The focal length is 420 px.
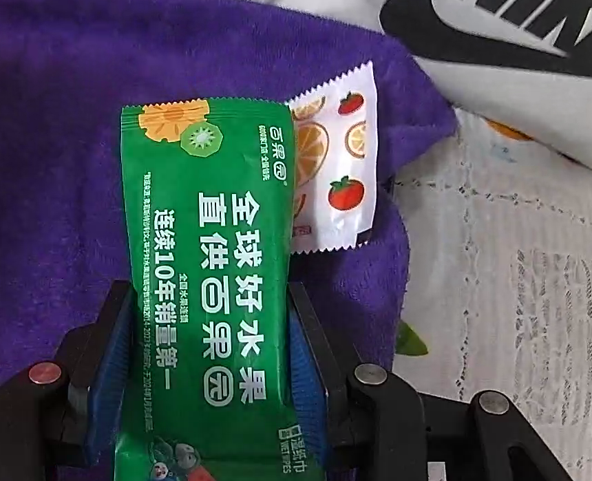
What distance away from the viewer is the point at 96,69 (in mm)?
173

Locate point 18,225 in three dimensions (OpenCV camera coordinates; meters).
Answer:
(-0.112, -0.004, 0.146)

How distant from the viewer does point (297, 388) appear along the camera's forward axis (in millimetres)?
99

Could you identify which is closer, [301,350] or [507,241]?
[301,350]

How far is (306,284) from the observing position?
13.4 cm

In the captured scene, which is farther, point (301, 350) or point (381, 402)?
point (301, 350)

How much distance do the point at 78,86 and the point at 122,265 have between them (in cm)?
9.3

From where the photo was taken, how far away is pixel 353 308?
0.13m

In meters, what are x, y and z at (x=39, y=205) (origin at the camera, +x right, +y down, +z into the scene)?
(-0.104, -0.012, 0.150)

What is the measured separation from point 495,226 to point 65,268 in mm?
182

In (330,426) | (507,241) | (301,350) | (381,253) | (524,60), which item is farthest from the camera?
(507,241)

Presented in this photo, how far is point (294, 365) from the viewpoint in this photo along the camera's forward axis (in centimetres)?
10.2

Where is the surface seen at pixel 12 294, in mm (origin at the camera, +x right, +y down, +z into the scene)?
(-108, 25, 137)

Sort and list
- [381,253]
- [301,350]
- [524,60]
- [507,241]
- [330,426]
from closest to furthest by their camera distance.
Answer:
1. [330,426]
2. [301,350]
3. [381,253]
4. [524,60]
5. [507,241]

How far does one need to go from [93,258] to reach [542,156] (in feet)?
0.72

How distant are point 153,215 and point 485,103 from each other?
15.7cm

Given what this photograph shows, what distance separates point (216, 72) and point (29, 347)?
0.458 feet

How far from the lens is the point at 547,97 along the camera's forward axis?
16.2cm

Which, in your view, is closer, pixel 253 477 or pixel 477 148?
pixel 253 477

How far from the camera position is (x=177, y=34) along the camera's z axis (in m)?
0.17

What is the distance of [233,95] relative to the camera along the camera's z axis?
17.2 cm

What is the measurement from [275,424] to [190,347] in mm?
29

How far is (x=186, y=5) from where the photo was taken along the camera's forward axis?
0.16 meters
